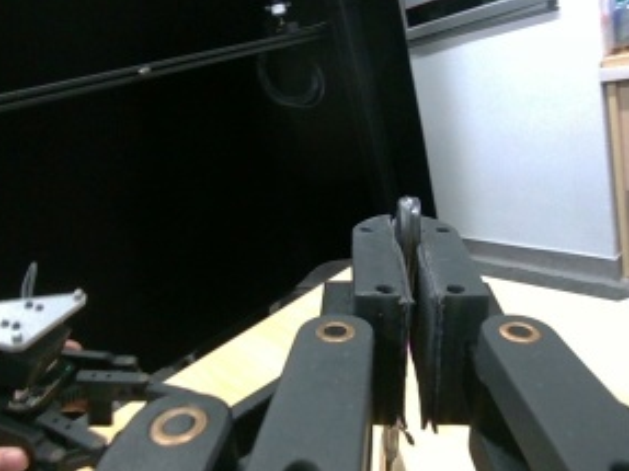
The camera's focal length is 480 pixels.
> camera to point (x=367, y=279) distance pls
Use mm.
Approximately 83 millimeters.
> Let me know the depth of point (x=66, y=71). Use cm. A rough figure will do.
About 134 centimeters from the camera.
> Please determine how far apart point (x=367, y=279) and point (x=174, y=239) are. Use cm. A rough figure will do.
Around 156 centimeters.
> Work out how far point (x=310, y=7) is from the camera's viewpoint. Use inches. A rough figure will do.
About 67 inches.
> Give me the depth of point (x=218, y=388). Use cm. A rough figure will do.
I'd say 61 centimeters.
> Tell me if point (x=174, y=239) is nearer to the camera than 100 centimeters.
no
